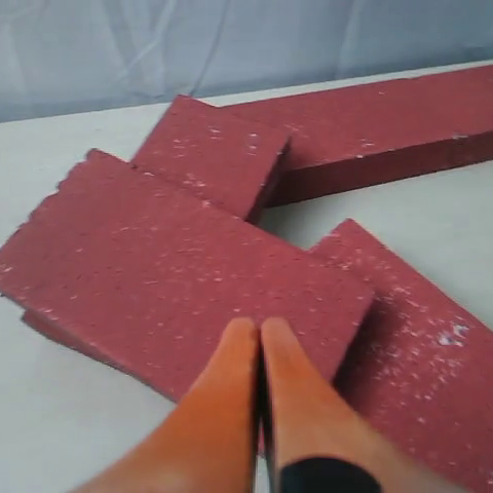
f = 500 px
The scene depth at the brick at (122, 261) is 34.2 cm.
To center on the brick at (122, 261), the arm must translate left.
